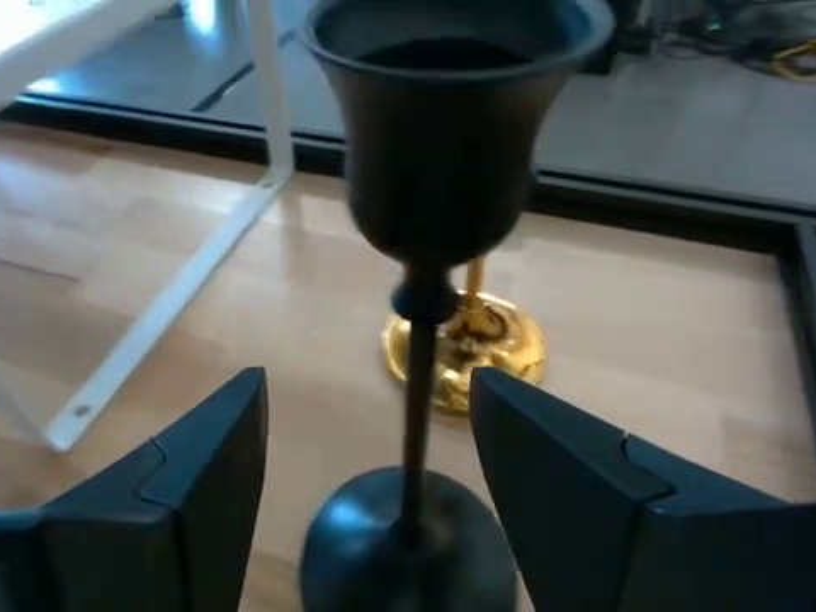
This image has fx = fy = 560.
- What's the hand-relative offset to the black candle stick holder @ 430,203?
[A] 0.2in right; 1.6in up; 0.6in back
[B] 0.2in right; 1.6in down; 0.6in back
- [A] 0.2in right; 1.6in up; 0.6in back
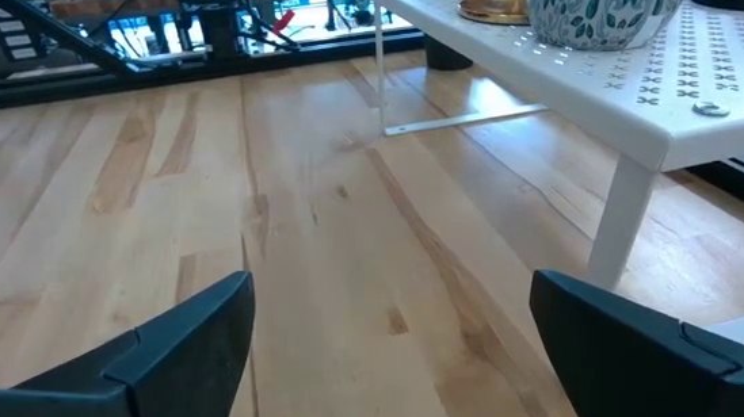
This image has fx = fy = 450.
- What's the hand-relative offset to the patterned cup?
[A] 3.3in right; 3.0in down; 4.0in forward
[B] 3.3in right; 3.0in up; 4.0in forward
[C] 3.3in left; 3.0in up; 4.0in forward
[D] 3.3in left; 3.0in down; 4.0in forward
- [B] 3.3in right; 3.0in up; 4.0in forward
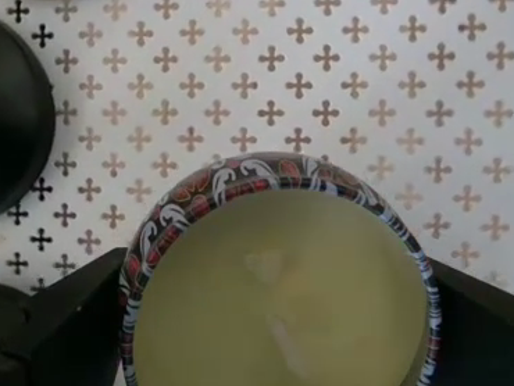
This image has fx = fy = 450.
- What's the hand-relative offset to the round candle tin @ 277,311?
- 0.1in right; 0.2in down; 0.4in back
